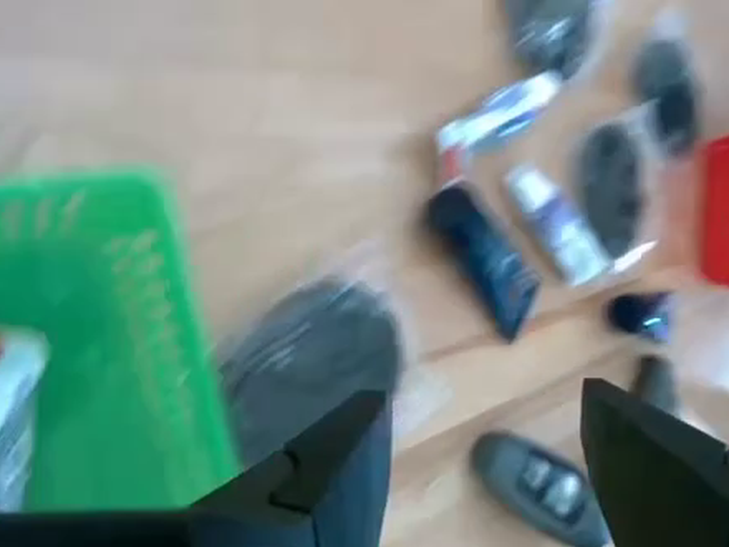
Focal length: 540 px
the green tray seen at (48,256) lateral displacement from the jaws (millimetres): left by 139
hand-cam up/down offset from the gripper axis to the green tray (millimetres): up by 10
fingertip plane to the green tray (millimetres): 75
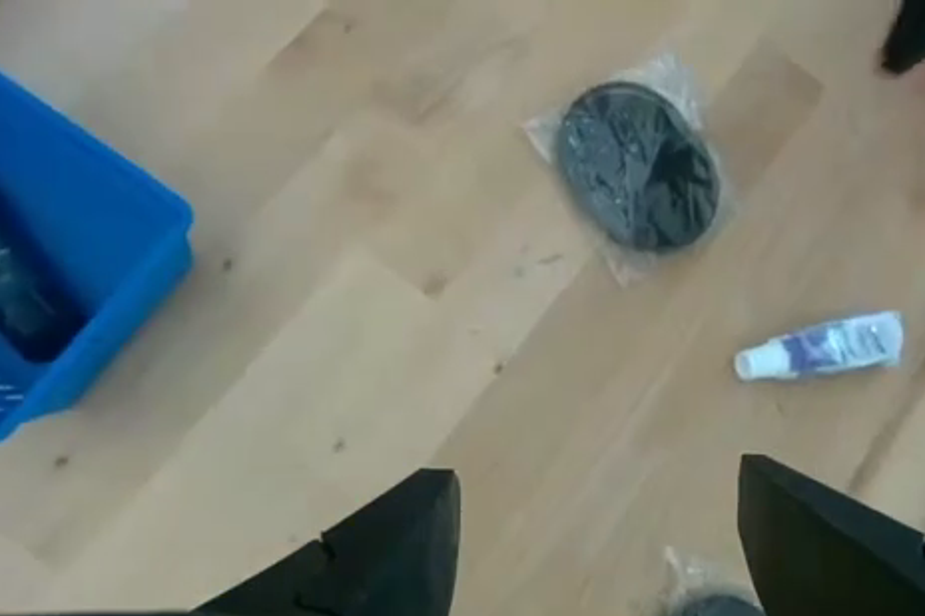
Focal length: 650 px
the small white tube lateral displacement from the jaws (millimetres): right by 160
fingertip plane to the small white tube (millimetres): 231
